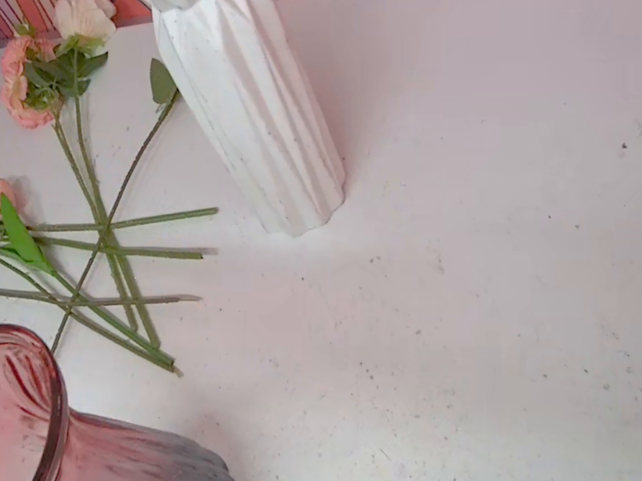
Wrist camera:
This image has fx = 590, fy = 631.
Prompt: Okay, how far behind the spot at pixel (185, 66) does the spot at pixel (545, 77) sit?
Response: roughly 15.9 centimeters

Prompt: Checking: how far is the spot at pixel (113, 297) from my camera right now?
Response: roughly 51.2 centimeters

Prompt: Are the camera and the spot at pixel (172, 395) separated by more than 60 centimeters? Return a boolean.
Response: false

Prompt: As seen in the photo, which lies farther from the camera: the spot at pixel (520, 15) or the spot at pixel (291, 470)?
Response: the spot at pixel (520, 15)

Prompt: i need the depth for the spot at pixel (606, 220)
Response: roughly 44.1 centimeters

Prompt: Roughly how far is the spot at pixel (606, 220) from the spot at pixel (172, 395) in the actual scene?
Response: roughly 32.3 centimeters

